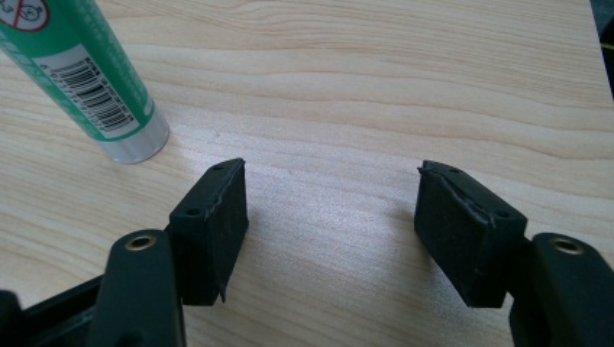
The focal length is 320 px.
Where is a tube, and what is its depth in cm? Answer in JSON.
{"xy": [87, 80], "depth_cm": 8.7}
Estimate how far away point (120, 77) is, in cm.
9.4
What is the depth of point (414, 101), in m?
0.134
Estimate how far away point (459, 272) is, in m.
0.073
